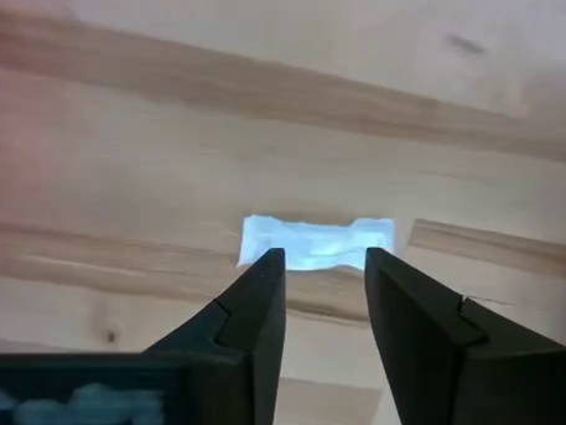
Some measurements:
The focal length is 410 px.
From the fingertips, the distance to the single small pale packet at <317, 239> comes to 5 centimeters.
